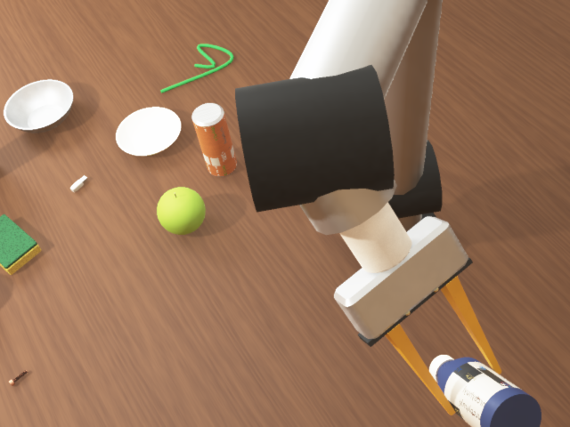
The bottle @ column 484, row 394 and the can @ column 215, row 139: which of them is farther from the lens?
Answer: The can.
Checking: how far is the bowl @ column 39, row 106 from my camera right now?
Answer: 4.9 ft.
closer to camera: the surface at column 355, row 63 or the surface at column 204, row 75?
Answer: The surface at column 355, row 63.
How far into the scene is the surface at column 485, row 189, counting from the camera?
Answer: 4.1 ft.
